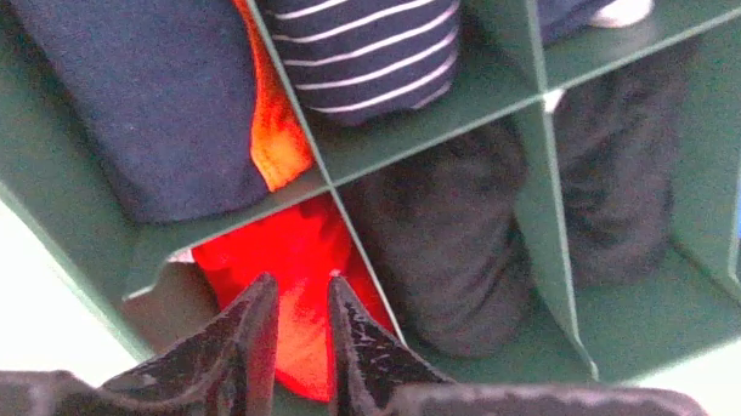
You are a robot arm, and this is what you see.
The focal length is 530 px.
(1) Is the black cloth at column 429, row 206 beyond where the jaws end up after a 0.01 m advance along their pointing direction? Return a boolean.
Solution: true
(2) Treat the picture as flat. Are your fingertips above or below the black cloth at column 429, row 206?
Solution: below
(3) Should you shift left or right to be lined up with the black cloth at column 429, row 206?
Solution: right
